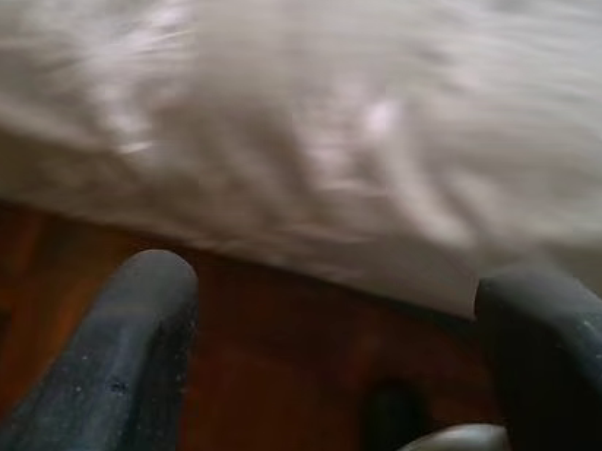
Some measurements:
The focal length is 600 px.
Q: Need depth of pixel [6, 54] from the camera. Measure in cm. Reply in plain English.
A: The z-distance from the camera to pixel [6, 54] is 29.5 cm.
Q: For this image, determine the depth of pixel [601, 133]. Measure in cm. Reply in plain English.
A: In camera coordinates, pixel [601, 133] has a depth of 25.0 cm.
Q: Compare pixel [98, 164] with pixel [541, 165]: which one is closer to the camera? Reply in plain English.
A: Depth-wise, of pixel [98, 164] and pixel [541, 165], the nearer is pixel [541, 165].
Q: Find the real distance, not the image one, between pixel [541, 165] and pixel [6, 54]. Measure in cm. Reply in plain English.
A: Measured point to point, pixel [541, 165] and pixel [6, 54] are 26.1 cm apart.
